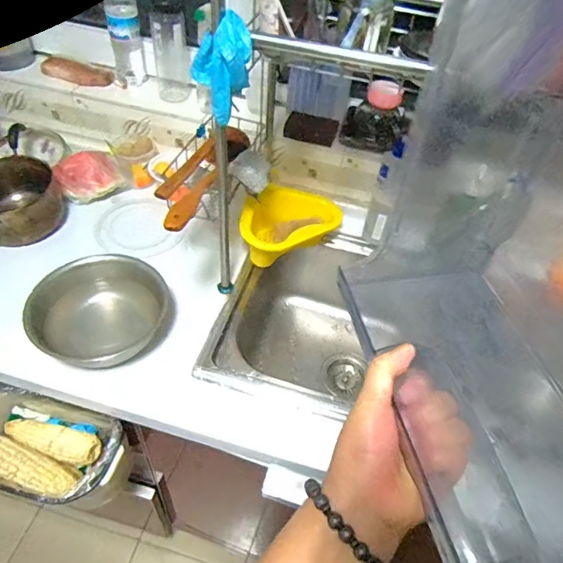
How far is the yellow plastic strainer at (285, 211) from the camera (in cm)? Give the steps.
Edge pixels: (249, 257), (342, 211)
True size ≈ 20.8 cm
Size in the image = √((342 - 249)² + (257 - 211)²) = 104 px
Focal length ≈ 450 px
Depth = focal length × true size / size in the image = 450 × 20.8 / 104 = 90.0 cm
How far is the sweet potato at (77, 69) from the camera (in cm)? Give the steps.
Edge pixels: (41, 63), (113, 82)
True size ≈ 16.6 cm
Size in the image = √((113 - 41)² + (82 - 63)²) = 74 px
Depth = focal length × true size / size in the image = 450 × 16.6 / 74 = 100.9 cm
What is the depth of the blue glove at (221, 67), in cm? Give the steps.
Edge pixels: (230, 9), (220, 126)
True size ≈ 13.8 cm
Size in the image = √((230 - 220)² + (126 - 9)²) = 117 px
Depth = focal length × true size / size in the image = 450 × 13.8 / 117 = 53.1 cm
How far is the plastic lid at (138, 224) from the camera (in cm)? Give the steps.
Edge pixels: (93, 234), (182, 234)
True size ≈ 18.3 cm
Size in the image = 182 - 93 = 89 px
Depth = focal length × true size / size in the image = 450 × 18.3 / 89 = 92.5 cm
